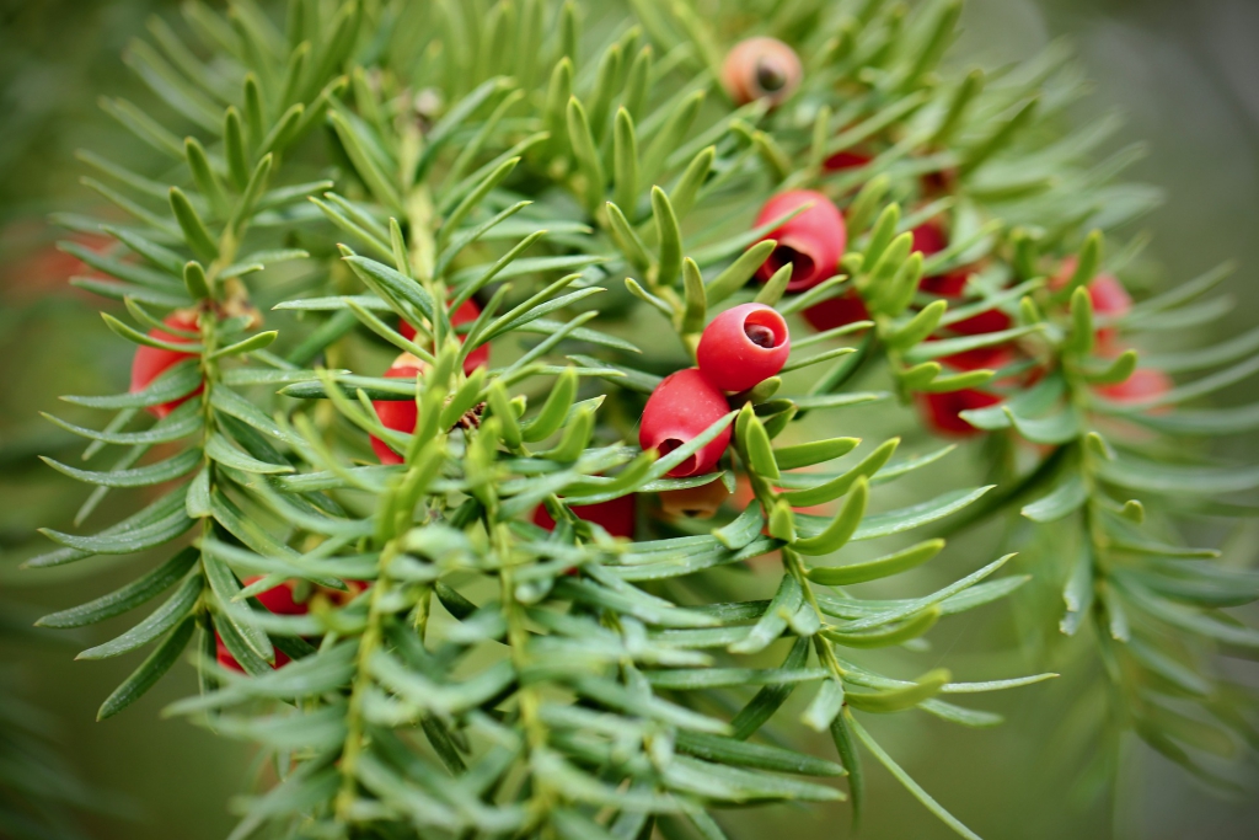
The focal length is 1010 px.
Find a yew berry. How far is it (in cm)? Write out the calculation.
Location: (397, 407)
Opposite edges: (384, 463), (408, 353)
Span in the image = sqrt((408 - 384)^2 + (463 - 353)^2) = 113 px
Real span: about 1.2 cm
Distance = focal length * real span / span in the image = 1010 * 1.2 / 113 = 10.7 cm
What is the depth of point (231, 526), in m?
0.11
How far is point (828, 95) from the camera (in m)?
0.15
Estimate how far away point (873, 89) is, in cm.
15.2
